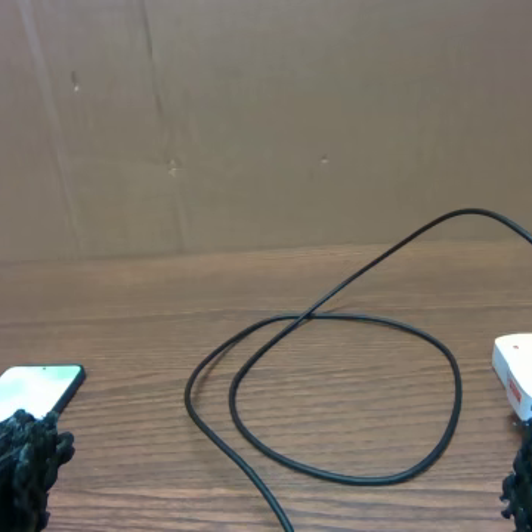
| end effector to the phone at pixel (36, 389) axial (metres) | 0.254 |
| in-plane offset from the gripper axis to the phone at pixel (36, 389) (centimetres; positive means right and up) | [-22.0, -19.7] |
